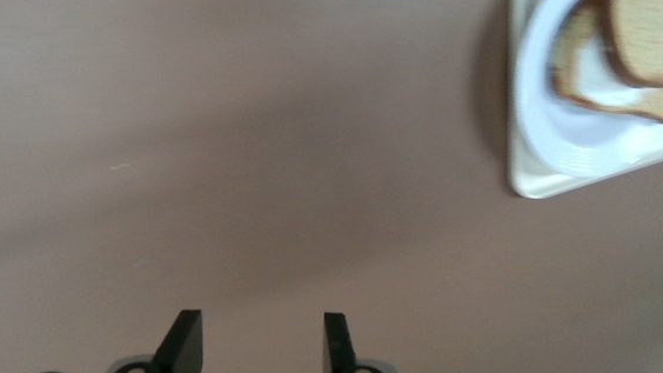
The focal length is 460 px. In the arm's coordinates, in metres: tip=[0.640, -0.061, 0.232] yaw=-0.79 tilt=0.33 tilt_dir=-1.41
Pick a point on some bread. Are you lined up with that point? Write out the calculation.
Bread: pixel (640, 22)
Going straight down, the gripper lands at: (201, 182)
Offset right in the image ≈ 0.376 m
Offset up in the image ≈ 0.123 m
Image right, in the arm's axes = (cos(yaw), sin(yaw)) = (cos(-0.79), sin(-0.79)) = (0.704, -0.710)
Image up, in the arm's axes = (-sin(yaw), cos(yaw)) = (0.710, 0.704)
Move = offset right * image right + offset up * image up = 0.376 * (0.704, -0.710) + 0.123 * (0.710, 0.704) = (0.352, -0.180) m
New position = tip + move = (0.640, -0.061) + (0.352, -0.180) = (0.992, -0.241) m
Length of the move = sqrt(0.352^2 + (-0.180)^2) = 0.395 m
Lined up (within 0.02 m)? 0.395 >= 0.02, so no
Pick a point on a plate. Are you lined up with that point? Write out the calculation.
Plate: pixel (551, 111)
Going straight down, the gripper lands at: (201, 182)
Offset right in the image ≈ 0.354 m
Offset up in the image ≈ 0.042 m
Image right, in the arm's axes = (cos(yaw), sin(yaw)) = (cos(-0.79), sin(-0.79)) = (0.704, -0.710)
Image up, in the arm's axes = (-sin(yaw), cos(yaw)) = (0.710, 0.704)
Move = offset right * image right + offset up * image up = 0.354 * (0.704, -0.710) + 0.042 * (0.710, 0.704) = (0.279, -0.222) m
New position = tip + move = (0.640, -0.061) + (0.279, -0.222) = (0.919, -0.283) m
Length of the move = sqrt(0.279^2 + (-0.222)^2) = 0.357 m
Lined up (within 0.02 m)? 0.357 >= 0.02, so no
